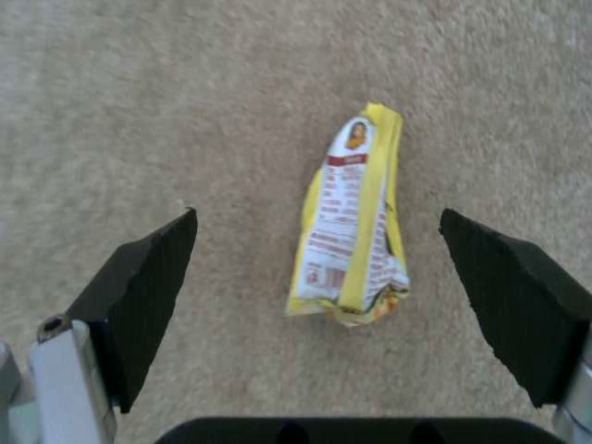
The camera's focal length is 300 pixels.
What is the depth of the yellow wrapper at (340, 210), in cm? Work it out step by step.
Actual span ≈ 5.3 cm
Opposite edges: (304, 204), (398, 220)
Span in pixels = √((398 − 304)² + (220 − 204)²) = 95 px
Depth = focal length × actual span / span in pixels = 300 × 5.3 / 95 = 16.7 cm
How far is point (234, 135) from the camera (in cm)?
18.7
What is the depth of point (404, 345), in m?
0.182
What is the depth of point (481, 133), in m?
0.192
